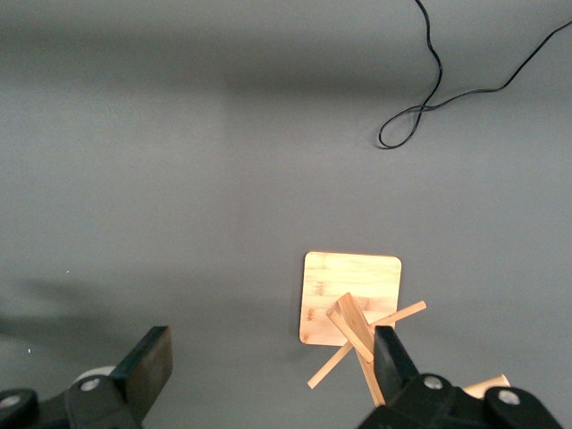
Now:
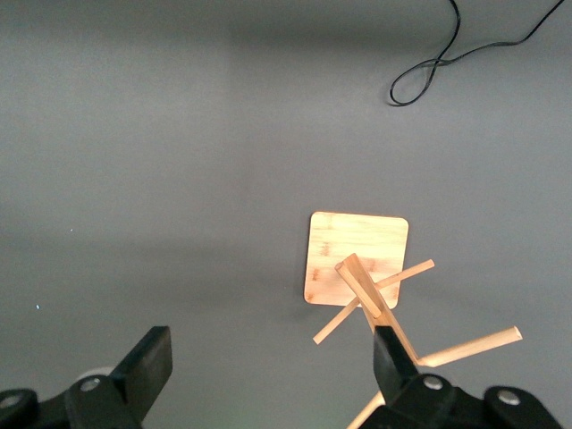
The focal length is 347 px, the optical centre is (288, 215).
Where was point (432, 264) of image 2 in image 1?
[424, 306]
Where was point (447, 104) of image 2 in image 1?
[434, 146]
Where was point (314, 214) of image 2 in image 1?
[308, 254]
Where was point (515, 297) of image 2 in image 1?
[511, 334]
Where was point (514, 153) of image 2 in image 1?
[501, 192]
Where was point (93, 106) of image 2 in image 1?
[93, 151]
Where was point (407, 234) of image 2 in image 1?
[401, 273]
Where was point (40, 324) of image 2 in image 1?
[31, 368]
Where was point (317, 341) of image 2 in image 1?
[312, 386]
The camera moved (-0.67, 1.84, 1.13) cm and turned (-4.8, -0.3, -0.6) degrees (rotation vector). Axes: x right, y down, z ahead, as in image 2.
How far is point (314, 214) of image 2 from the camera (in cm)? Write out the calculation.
In image 1: (308, 254)
Lens distortion: small
Without the rotation = (308, 254) rotated by (4.8, 0.3, 0.6) degrees = (309, 225)
Shift in y = 225 - 214 = 11 px
Pixels from centre = 225 - 215 = 10 px
Depth = (focal length × move down - pixels from centre × move ahead) / shift = (347 × 1.84 - 10 × 1.13) / 11 = (638.48 - 11.3) / 11 = 627.18 / 11 = 57.0 cm
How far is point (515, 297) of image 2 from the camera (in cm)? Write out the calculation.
In image 1: (511, 334)
Lens distortion: small
Without the rotation = (511, 334) rotated by (4.8, 0.3, 0.6) degrees = (507, 305)
Shift in x = 507 - 515 = -8 px, too small to triangulate
Depth by eye ≈ 59.7 cm
